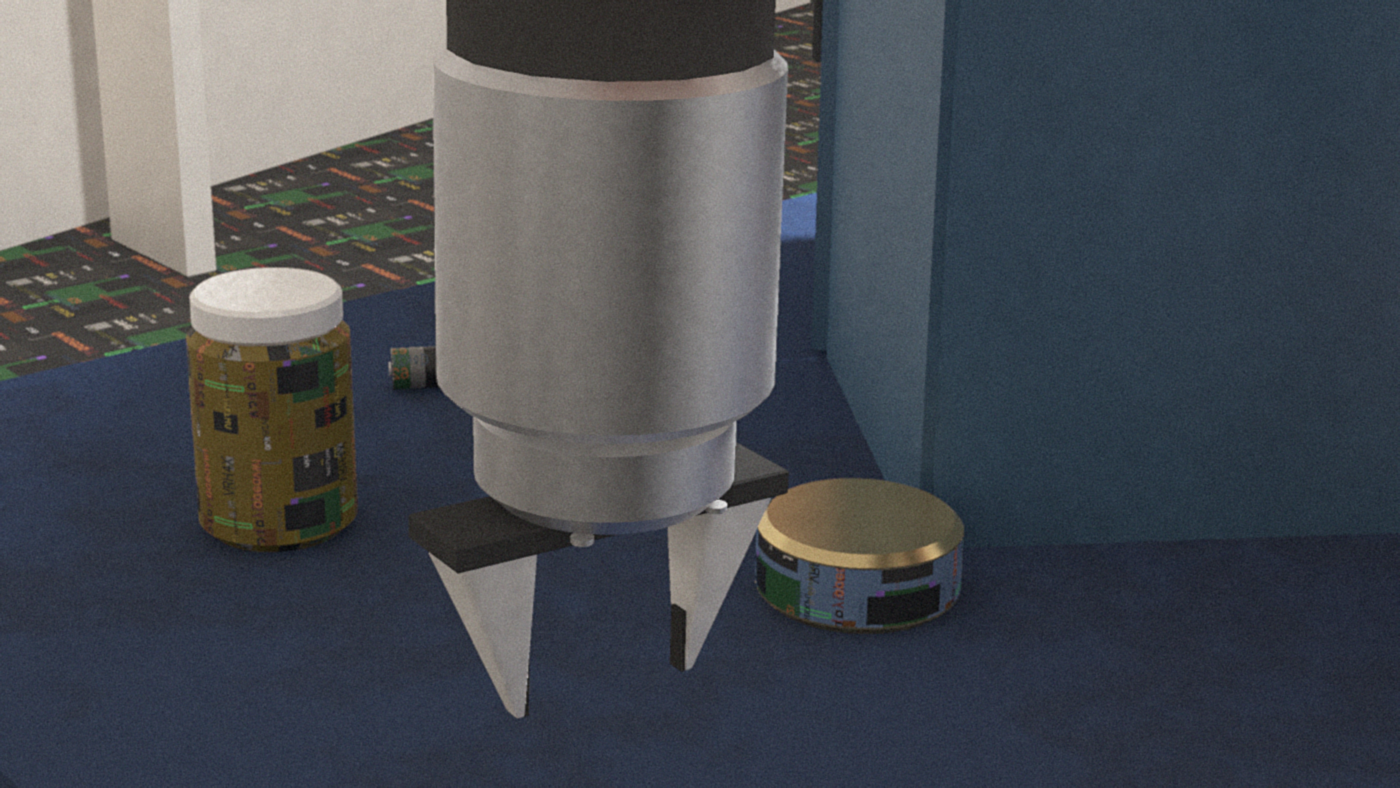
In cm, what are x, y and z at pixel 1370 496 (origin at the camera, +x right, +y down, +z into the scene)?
(29.6, 4.5, 100.0)

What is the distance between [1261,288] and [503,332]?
57.7 cm

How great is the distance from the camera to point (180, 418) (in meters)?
1.115

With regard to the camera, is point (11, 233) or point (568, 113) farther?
point (11, 233)

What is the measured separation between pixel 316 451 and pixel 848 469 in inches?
10.10

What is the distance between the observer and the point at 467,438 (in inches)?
43.16

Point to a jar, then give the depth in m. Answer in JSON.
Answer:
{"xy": [272, 409], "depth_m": 0.943}

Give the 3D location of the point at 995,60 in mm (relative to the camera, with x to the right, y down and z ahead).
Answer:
(119, -134, 910)

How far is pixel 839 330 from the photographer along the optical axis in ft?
3.833

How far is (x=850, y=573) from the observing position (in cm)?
89.4

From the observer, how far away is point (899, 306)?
101.1cm

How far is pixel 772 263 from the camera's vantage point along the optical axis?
0.468 meters

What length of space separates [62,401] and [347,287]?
2.790m

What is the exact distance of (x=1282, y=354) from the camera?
38.20 inches

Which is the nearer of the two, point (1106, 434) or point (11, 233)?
point (1106, 434)

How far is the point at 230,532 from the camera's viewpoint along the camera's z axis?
0.966 m

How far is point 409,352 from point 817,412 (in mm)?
209

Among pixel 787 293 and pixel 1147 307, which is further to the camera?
pixel 787 293
